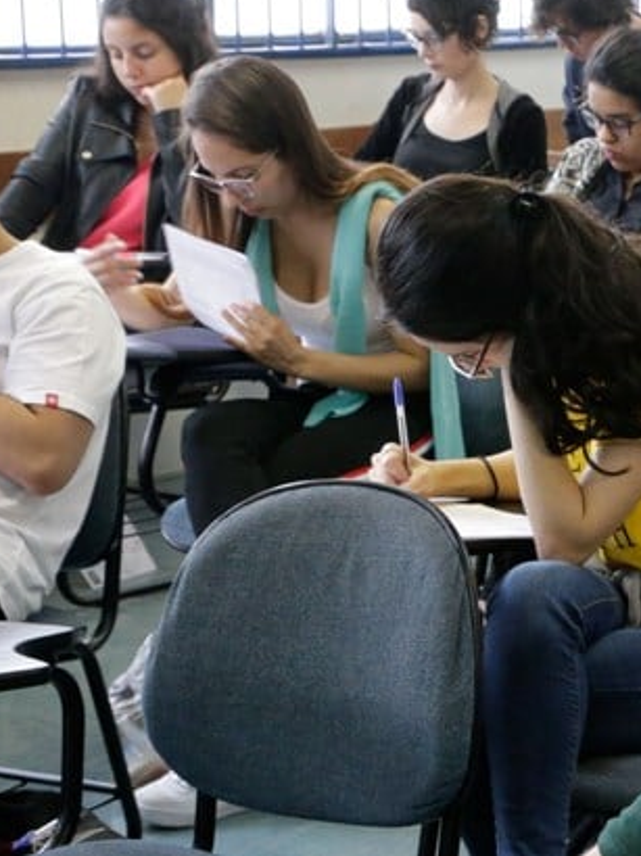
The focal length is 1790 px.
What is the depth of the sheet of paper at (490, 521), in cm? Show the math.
Edge pixels: (438, 506), (532, 536)
True size ≈ 13.0 cm
Size in pixels = √((532 − 438)² + (536 − 506)²) = 99 px
Depth = focal length × true size ÷ size in pixels = 1790 × 13.0 ÷ 99 = 235.1 cm
